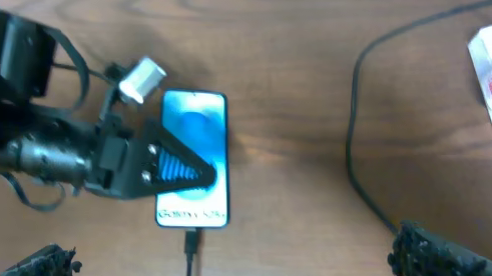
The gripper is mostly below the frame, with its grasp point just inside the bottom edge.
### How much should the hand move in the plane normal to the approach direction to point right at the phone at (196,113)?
2.8 centimeters to the left / 5.4 centimeters down

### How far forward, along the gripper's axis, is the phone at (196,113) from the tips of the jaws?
29.8 centimeters

